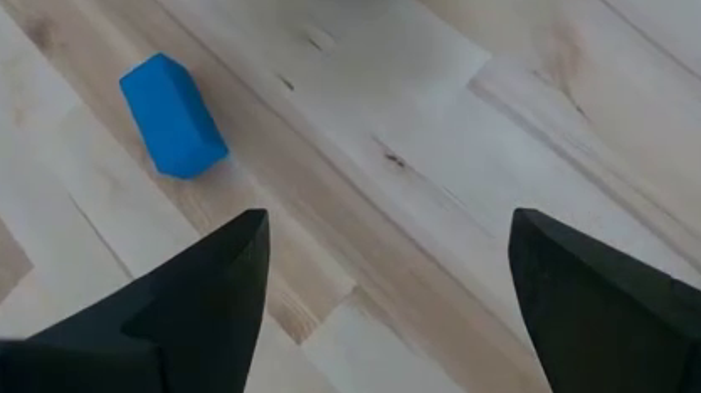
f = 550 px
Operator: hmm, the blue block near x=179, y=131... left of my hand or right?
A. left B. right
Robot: A
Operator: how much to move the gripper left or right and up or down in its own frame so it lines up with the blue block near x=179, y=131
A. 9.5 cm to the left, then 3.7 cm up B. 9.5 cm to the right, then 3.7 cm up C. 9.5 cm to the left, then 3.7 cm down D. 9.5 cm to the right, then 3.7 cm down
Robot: C
